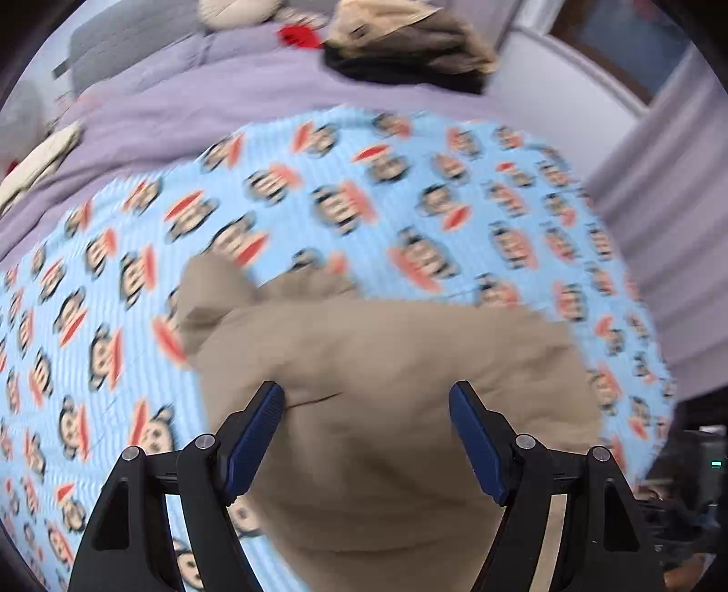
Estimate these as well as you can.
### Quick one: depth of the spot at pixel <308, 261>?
0.292 m

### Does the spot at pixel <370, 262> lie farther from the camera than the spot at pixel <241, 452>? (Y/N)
Y

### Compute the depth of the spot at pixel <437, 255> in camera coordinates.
0.324 m

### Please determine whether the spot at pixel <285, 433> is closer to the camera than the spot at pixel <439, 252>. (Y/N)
Y

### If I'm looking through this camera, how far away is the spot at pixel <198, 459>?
0.059 m

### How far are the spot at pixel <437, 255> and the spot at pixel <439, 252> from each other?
0.006 m

